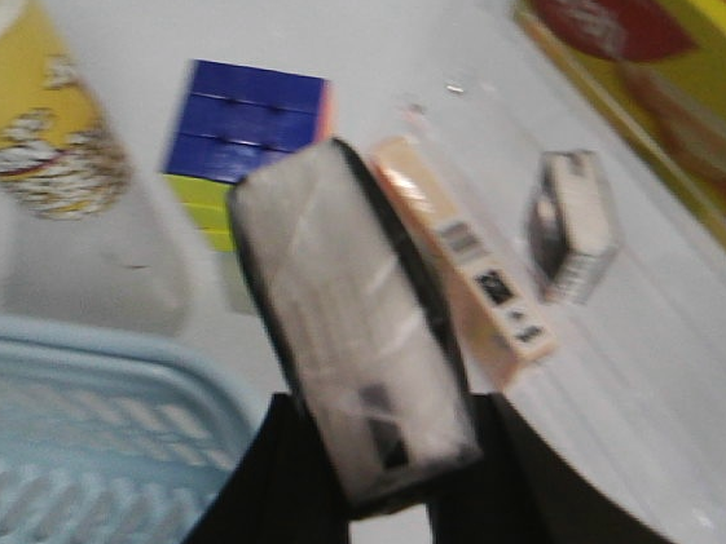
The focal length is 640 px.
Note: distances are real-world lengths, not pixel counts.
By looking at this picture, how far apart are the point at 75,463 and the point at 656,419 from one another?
0.364 meters

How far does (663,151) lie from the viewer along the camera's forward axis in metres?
0.301

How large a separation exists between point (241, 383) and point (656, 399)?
0.991 ft

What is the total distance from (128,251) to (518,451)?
16.28 inches

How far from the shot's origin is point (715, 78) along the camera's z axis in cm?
25.2

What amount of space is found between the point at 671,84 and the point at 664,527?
26.4 cm

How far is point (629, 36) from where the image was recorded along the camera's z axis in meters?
0.282

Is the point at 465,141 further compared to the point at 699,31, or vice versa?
the point at 465,141

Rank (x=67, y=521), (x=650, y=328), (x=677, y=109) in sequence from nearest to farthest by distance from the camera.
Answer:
(x=677, y=109)
(x=67, y=521)
(x=650, y=328)

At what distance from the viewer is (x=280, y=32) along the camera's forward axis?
53.5 centimetres

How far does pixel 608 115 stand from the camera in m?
0.320

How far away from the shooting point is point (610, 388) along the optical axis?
41.9 centimetres

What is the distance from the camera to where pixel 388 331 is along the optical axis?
91 millimetres

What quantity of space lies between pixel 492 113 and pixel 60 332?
0.368 meters

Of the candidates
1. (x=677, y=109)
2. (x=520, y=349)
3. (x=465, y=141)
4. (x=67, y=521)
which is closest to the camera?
(x=677, y=109)

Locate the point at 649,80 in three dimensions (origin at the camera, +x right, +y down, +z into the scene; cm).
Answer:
(12.8, -8.6, 28.5)

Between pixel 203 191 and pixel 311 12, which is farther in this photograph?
pixel 311 12

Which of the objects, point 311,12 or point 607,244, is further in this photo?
point 311,12

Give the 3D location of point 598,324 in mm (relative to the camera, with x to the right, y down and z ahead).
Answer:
(162, 36, 437)

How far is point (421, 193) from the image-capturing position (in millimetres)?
374

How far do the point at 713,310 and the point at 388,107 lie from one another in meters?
0.279

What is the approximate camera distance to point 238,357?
1.401 feet

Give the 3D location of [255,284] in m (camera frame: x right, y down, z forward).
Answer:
(-0.016, 0.002, 0.097)
